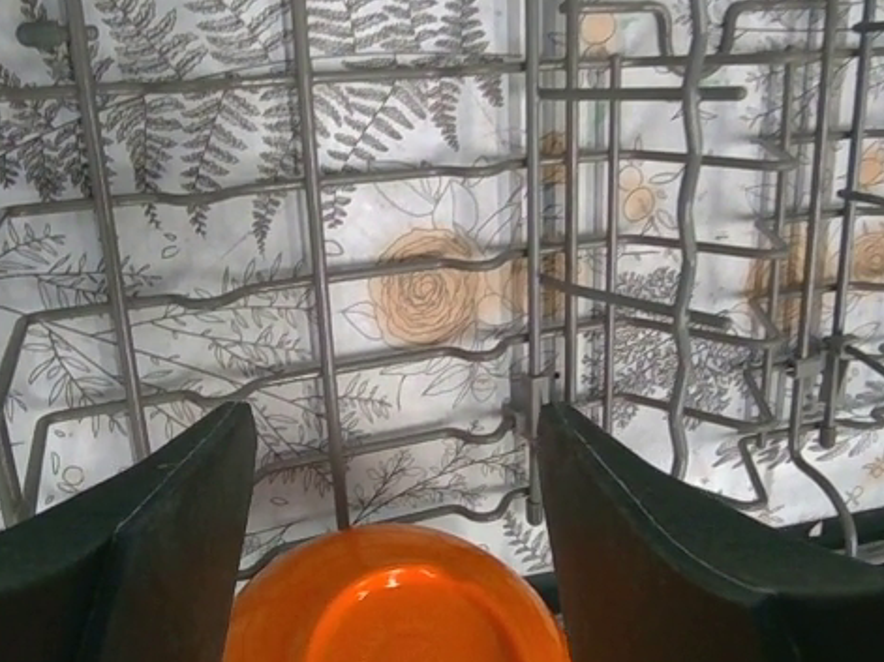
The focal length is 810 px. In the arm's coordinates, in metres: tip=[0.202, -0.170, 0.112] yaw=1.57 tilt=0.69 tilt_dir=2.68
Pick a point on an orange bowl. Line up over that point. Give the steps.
Orange bowl: pixel (389, 649)
Spot straight below the gripper: (289, 292)
Gap right in the image: about 0.004 m
Gap up in the image: about -0.070 m
Image right, in the arm's axes = (cos(yaw), sin(yaw)) = (cos(1.57), sin(1.57)) = (0.001, 1.000)
Image up, in the arm's axes = (-sin(yaw), cos(yaw)) = (-1.000, 0.001)
Move = gap right * image right + gap up * image up = 0.004 * (0.001, 1.000) + (-0.070) * (-1.000, 0.001) = (0.070, 0.004) m
Target = tip + move = (0.202, -0.170) + (0.070, 0.004) = (0.272, -0.166) m
Length of the move = sqrt(0.070^2 + 0.004^2) = 0.070 m
Lined up before the move (within 0.02 m)? 0.070 >= 0.02, so no
